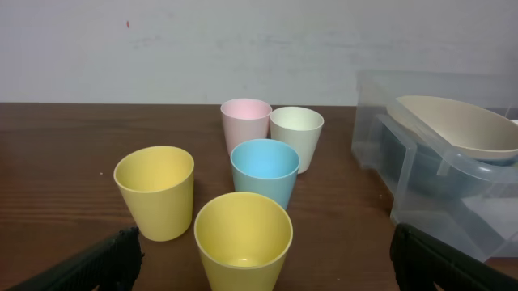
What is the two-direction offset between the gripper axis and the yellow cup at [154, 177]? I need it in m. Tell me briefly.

It's 0.120m left and 0.089m down.

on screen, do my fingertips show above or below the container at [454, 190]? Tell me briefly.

The fingertips appear below the container at [454, 190] in the shot.

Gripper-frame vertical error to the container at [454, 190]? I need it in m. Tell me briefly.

Move 0.067m down.

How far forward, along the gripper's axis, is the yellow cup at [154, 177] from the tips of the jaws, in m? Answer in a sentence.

The forward offset of the yellow cup at [154, 177] from the gripper's fingertips along the approach axis is 0.177m.

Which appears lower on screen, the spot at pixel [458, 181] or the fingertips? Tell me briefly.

The fingertips are lower in the picture.

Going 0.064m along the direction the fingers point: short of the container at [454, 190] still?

Yes.

